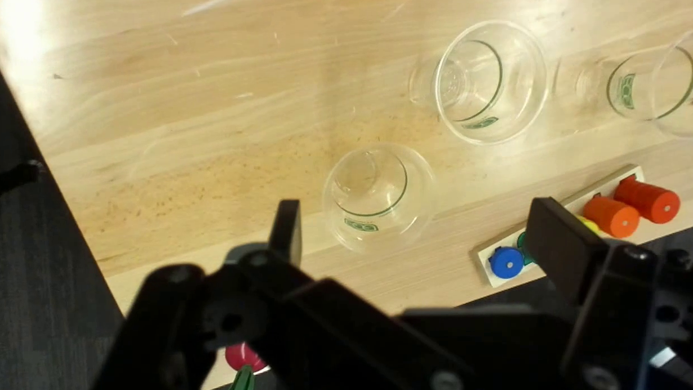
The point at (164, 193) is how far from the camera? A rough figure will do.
41 centimetres
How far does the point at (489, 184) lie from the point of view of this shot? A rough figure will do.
45 centimetres
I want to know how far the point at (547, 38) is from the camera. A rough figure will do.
42 centimetres
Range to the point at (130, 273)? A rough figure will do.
42 centimetres
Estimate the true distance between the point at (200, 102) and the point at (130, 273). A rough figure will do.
19 centimetres
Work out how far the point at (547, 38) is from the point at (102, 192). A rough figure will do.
47 centimetres
